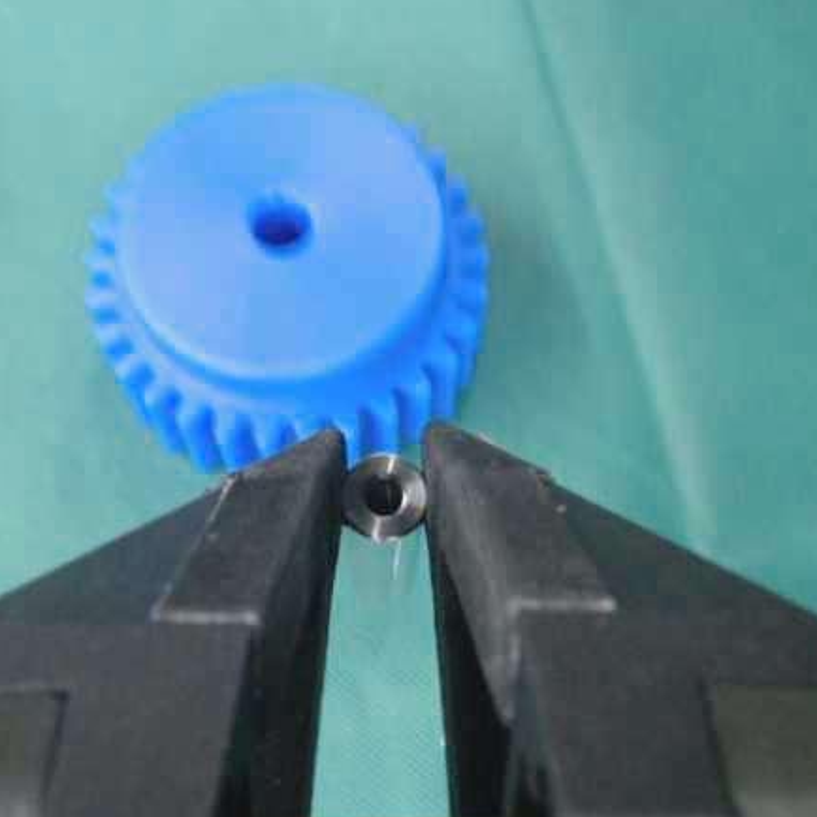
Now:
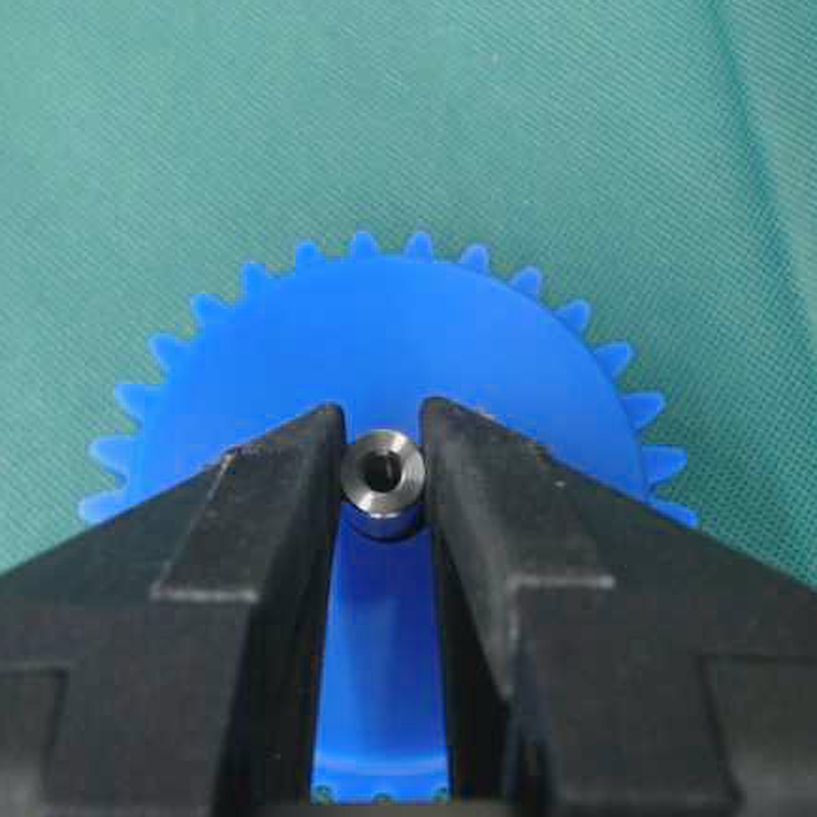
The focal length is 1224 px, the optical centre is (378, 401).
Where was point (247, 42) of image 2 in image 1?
out of view
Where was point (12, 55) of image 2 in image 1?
out of view
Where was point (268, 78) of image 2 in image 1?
out of view
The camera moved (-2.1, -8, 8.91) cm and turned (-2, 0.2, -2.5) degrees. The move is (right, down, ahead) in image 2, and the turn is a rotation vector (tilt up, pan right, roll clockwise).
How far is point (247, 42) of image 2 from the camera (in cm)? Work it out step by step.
Match in image 1: out of view, so can't triangulate
Estimated depth ≈ 22.6 cm
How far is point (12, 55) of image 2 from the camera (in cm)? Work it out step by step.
Match in image 1: out of view, so can't triangulate
Estimated depth ≈ 22.6 cm
